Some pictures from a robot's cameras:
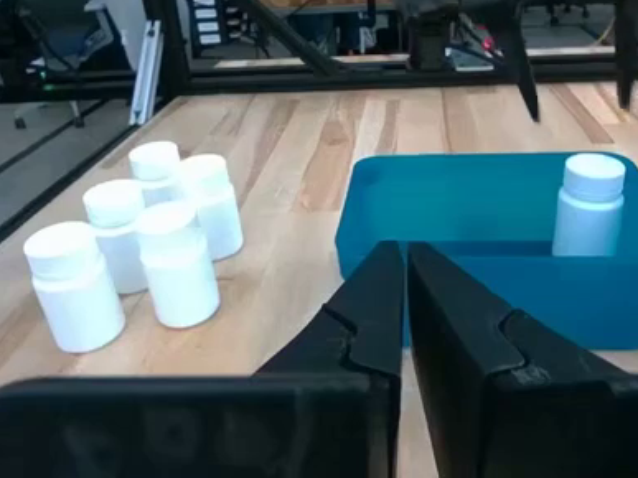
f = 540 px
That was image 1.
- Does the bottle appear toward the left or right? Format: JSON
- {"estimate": "right"}
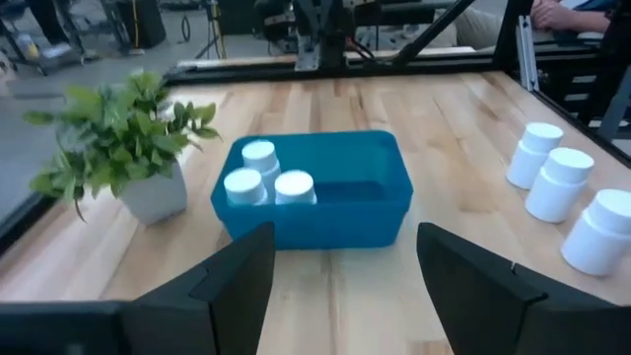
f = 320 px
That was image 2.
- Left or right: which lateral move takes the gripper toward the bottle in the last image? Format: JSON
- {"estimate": "right"}
